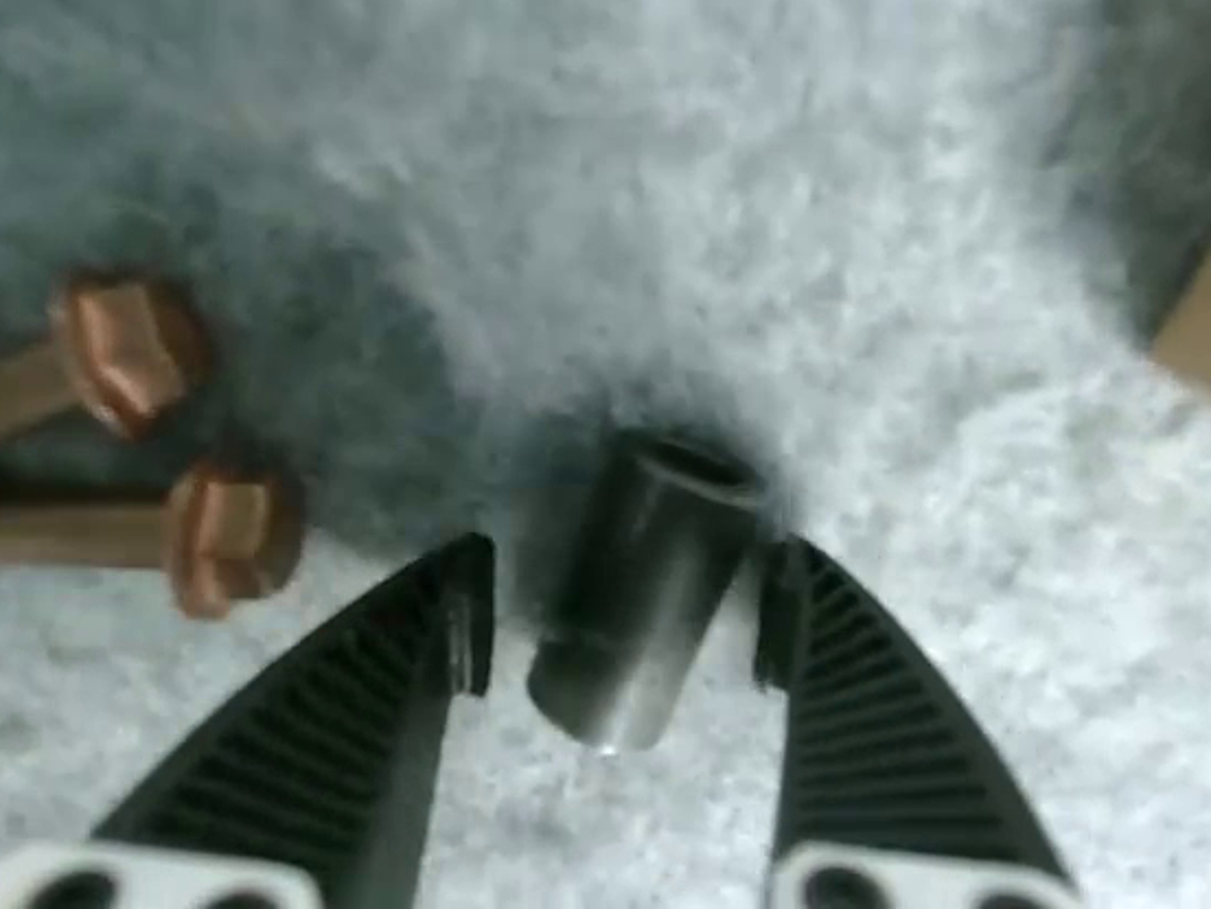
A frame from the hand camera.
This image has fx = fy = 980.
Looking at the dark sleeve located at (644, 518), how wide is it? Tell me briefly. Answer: The width of the dark sleeve located at (644, 518) is 1.7 centimeters.
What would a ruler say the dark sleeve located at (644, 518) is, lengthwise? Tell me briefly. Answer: The actual length of the dark sleeve located at (644, 518) is close to 3.6 centimeters.
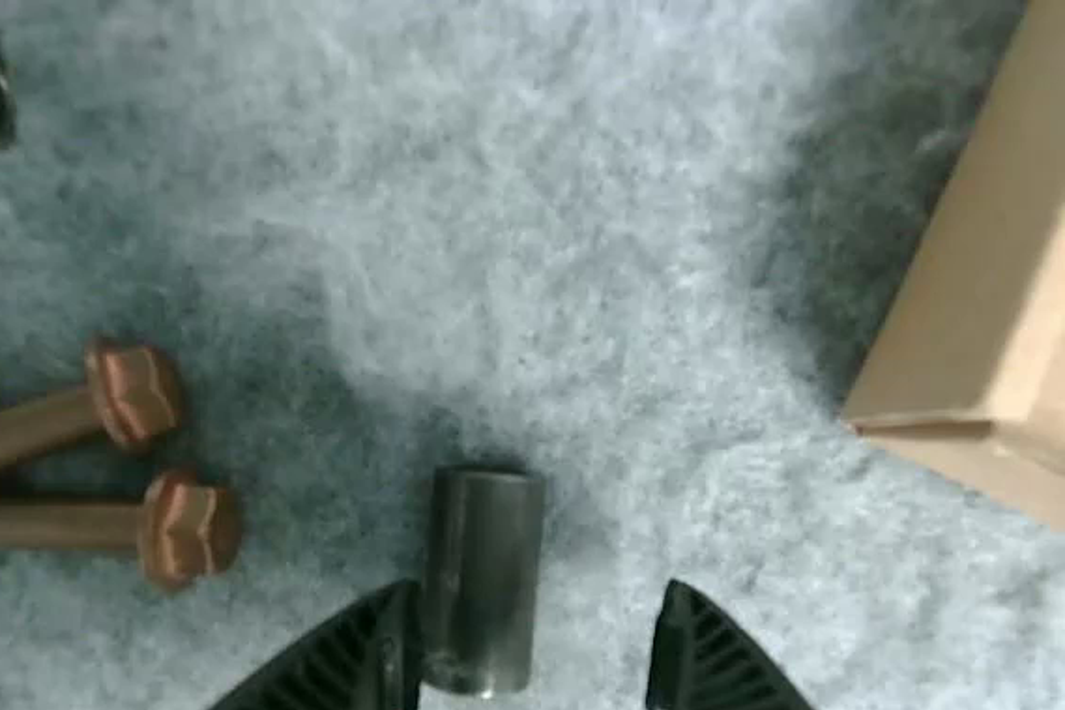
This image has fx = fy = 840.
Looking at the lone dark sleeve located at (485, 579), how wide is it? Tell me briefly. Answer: The width of the lone dark sleeve located at (485, 579) is 1.7 centimeters.
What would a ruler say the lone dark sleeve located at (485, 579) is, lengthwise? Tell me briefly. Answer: The actual length of the lone dark sleeve located at (485, 579) is close to 3.4 centimeters.
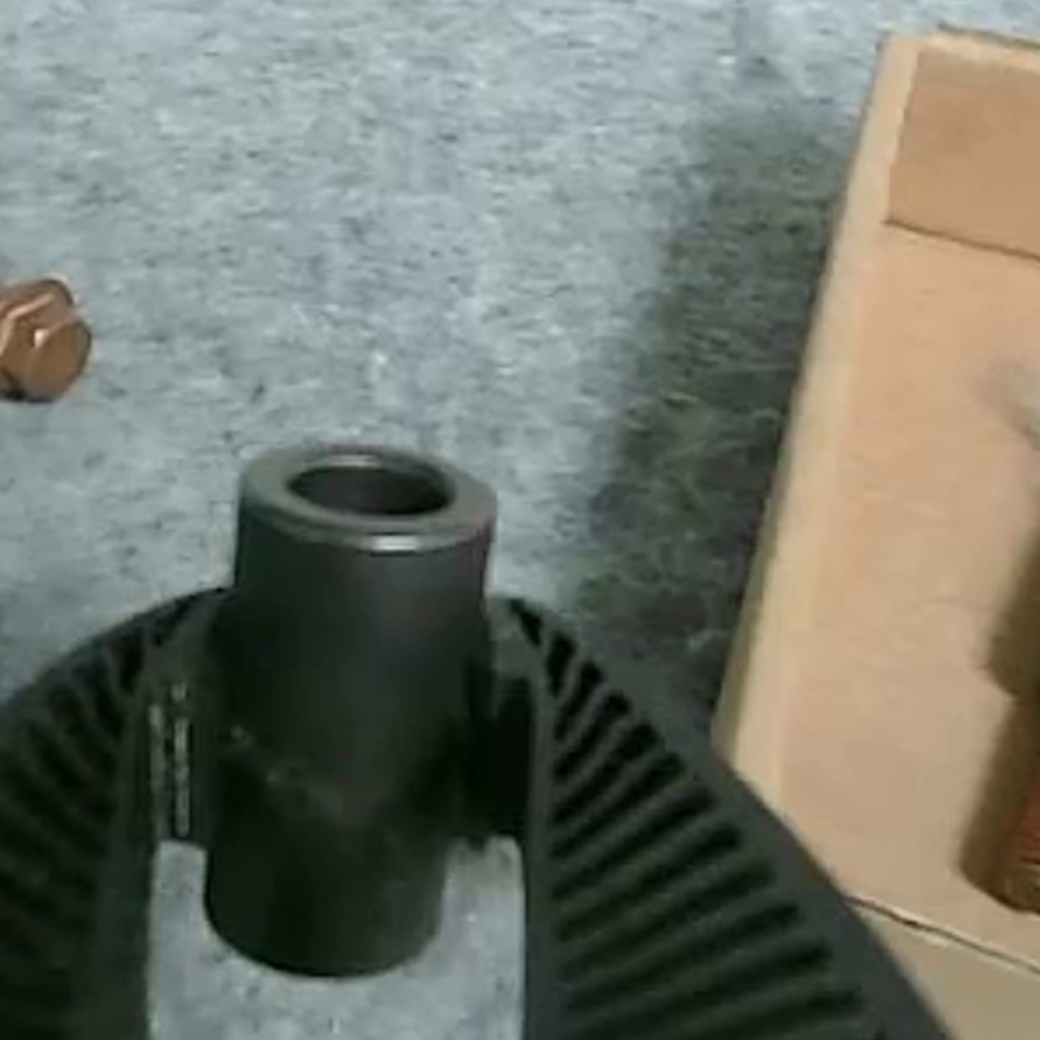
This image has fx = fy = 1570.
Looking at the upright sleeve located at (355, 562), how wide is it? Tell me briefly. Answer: The width of the upright sleeve located at (355, 562) is 2.2 centimeters.
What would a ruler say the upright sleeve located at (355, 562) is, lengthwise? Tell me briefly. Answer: The actual length of the upright sleeve located at (355, 562) is close to 4.1 centimeters.
